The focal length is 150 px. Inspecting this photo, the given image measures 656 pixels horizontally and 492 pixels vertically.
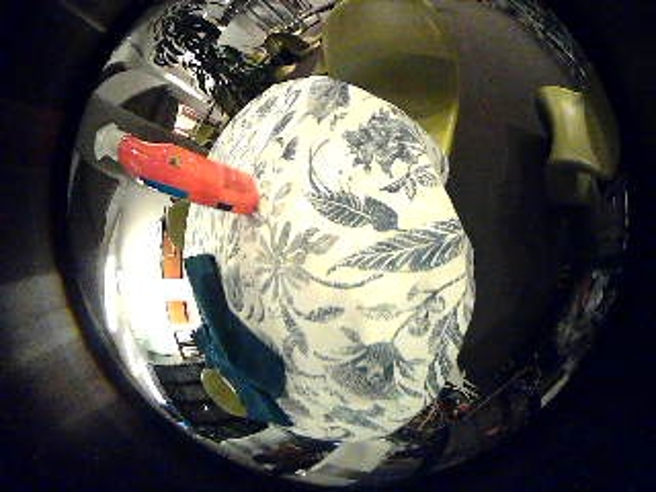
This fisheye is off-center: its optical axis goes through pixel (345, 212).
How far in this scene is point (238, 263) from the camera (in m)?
0.203

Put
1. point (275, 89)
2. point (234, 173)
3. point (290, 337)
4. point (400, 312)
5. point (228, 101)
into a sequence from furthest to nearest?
point (228, 101), point (275, 89), point (234, 173), point (290, 337), point (400, 312)

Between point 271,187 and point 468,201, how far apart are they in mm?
910

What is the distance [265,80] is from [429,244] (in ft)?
5.915

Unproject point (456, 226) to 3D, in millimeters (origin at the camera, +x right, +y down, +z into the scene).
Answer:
(80, 16, 101)

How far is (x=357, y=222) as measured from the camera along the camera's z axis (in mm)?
134

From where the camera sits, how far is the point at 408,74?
356mm

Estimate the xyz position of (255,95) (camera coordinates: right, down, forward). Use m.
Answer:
(-0.935, -1.095, 1.155)

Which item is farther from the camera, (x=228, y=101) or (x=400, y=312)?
(x=228, y=101)

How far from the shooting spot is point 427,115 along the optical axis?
1.399ft

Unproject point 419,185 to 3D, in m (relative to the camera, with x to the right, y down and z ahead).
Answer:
(0.057, -0.016, 0.118)

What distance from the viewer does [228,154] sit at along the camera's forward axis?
1.065 ft

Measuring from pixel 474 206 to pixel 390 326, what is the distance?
87.4cm

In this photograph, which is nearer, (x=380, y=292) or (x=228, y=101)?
(x=380, y=292)

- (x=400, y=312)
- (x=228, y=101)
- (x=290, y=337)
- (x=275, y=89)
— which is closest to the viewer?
(x=400, y=312)

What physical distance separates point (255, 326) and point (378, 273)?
20.8 cm

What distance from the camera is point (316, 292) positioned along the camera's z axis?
135mm

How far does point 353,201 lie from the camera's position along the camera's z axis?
0.140 m

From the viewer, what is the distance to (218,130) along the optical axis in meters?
1.750

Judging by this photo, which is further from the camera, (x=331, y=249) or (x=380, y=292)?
(x=331, y=249)

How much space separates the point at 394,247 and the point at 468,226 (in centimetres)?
82.9

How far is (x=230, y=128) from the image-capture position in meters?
0.387
